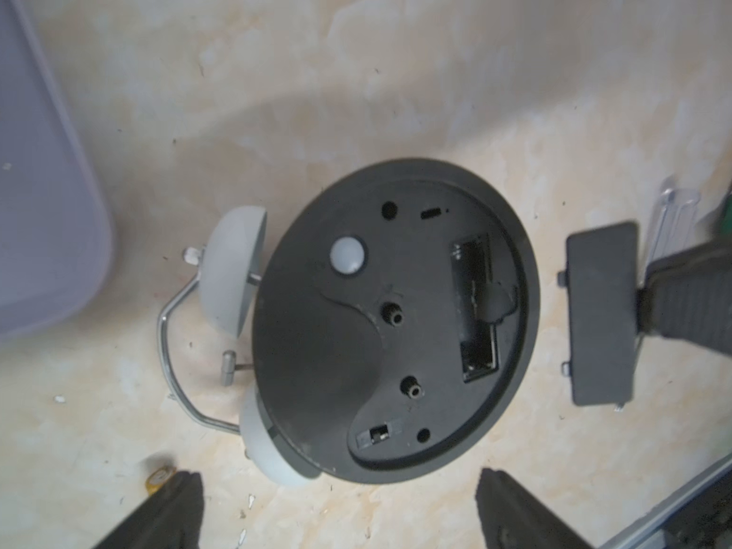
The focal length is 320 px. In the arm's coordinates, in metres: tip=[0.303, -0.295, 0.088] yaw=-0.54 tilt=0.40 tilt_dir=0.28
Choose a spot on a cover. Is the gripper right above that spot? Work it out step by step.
Cover: pixel (599, 315)
Where the gripper would land: (317, 449)
Offset right in the image ≈ 0.065 m
Offset up in the image ≈ 0.049 m
Image right, in the arm's axes = (cos(yaw), sin(yaw)) = (cos(-0.54), sin(-0.54)) = (0.858, -0.514)
Image up, in the arm's axes = (-sin(yaw), cos(yaw)) = (0.514, 0.858)
Move = offset right * image right + offset up * image up = 0.065 * (0.858, -0.514) + 0.049 * (0.514, 0.858) = (0.081, 0.009) m
Goal = tip + move = (0.303, -0.295) + (0.081, 0.009) = (0.384, -0.286) m
Length of the move = sqrt(0.081^2 + 0.009^2) = 0.081 m
Lined up (within 0.02 m)? 0.081 >= 0.02, so no
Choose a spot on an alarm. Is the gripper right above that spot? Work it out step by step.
Alarm: pixel (391, 315)
Where the gripper would land: (317, 449)
Offset right in the image ≈ 0.026 m
Offset up in the image ≈ 0.041 m
Image right, in the arm's axes = (cos(yaw), sin(yaw)) = (cos(-0.54), sin(-0.54)) = (0.858, -0.514)
Image up, in the arm's axes = (-sin(yaw), cos(yaw)) = (0.514, 0.858)
Move = offset right * image right + offset up * image up = 0.026 * (0.858, -0.514) + 0.041 * (0.514, 0.858) = (0.043, 0.022) m
Goal = tip + move = (0.303, -0.295) + (0.043, 0.022) = (0.346, -0.273) m
Length of the move = sqrt(0.043^2 + 0.022^2) = 0.048 m
Lined up (within 0.02 m)? 0.048 >= 0.02, so no
